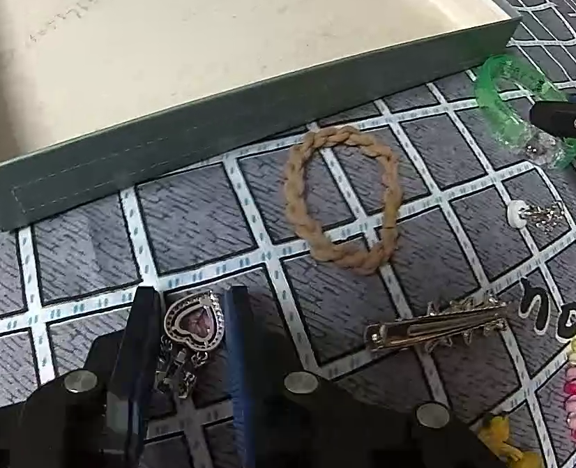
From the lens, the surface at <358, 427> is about 6.9 cm away.
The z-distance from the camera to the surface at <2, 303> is 11.5 cm.
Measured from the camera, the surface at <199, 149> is 14.6 cm away.
